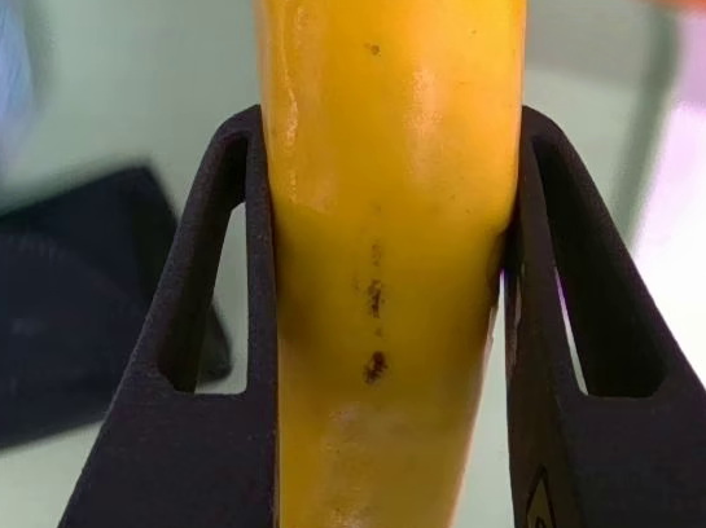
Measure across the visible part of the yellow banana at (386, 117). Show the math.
Real size ≈ 3.0 cm
Opposite edges: (264, 117), (520, 117)
Apparent size = 520 - 264 = 256 px
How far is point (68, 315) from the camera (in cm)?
23.5
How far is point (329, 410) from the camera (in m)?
0.109
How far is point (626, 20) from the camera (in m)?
0.255
